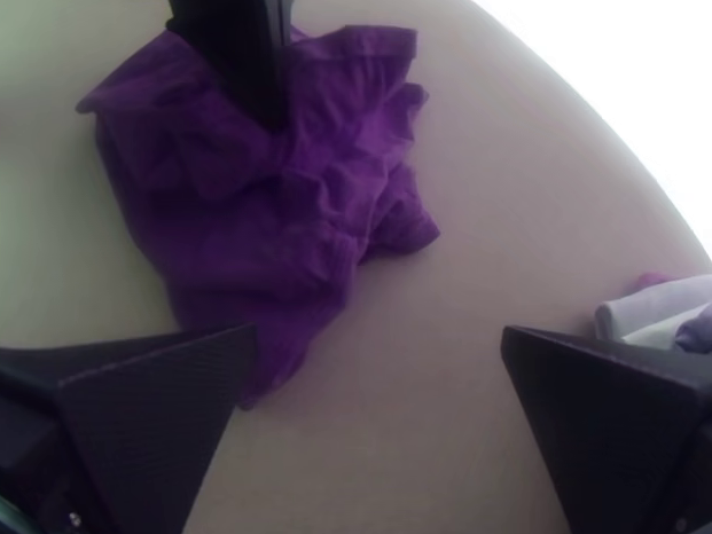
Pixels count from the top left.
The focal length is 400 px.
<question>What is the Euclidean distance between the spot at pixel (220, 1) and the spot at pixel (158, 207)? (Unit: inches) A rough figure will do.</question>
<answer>5</answer>
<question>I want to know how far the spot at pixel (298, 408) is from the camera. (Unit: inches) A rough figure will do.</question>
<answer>10</answer>
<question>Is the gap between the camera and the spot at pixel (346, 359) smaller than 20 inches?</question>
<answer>yes</answer>
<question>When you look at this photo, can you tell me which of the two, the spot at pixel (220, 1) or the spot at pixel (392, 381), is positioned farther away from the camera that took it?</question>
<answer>spot at pixel (392, 381)</answer>
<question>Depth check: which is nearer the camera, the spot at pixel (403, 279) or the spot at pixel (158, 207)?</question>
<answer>spot at pixel (158, 207)</answer>
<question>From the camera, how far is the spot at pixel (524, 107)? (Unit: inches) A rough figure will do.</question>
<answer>13</answer>
